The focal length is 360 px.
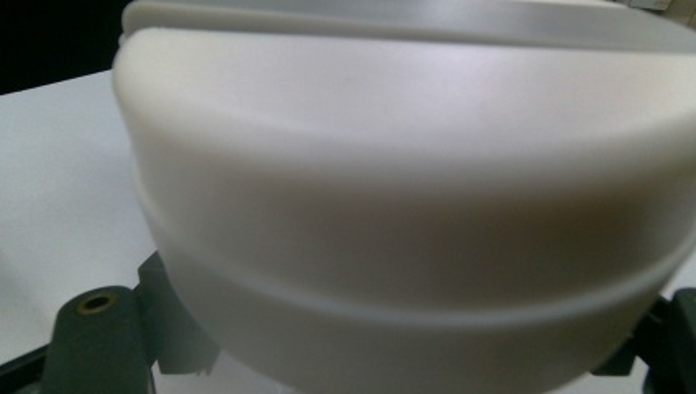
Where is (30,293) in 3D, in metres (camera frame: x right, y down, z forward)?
(-0.137, 0.042, 0.153)

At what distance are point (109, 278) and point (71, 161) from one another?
12.2 cm

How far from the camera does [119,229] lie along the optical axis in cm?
18.5

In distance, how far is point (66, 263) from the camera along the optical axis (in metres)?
0.166

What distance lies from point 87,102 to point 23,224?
6.52 inches

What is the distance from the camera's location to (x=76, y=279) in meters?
0.159

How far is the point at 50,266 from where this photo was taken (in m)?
0.165

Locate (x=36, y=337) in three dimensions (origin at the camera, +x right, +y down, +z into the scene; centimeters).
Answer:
(-12.0, 5.5, 13.7)

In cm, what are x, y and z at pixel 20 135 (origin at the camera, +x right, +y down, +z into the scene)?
(-24.0, -4.5, 26.1)

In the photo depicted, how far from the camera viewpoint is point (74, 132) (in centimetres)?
26.7

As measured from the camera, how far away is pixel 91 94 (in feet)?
1.064

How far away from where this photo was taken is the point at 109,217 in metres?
0.192

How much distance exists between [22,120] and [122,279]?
0.721ft

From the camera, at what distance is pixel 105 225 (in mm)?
187

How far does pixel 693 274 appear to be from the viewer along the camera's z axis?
0.168 m
